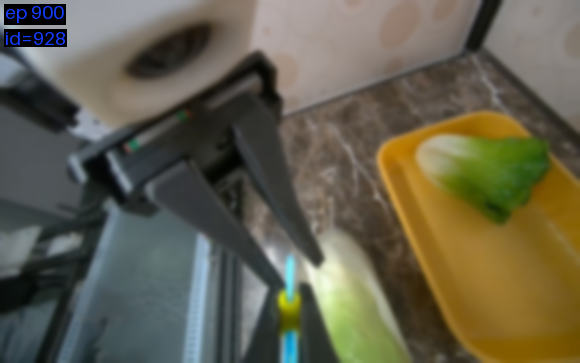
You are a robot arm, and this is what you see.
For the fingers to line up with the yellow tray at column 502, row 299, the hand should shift 13.1 inches right.
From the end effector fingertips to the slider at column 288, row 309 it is 0.7 inches.
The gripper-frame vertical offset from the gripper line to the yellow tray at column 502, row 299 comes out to 8.3 inches down.
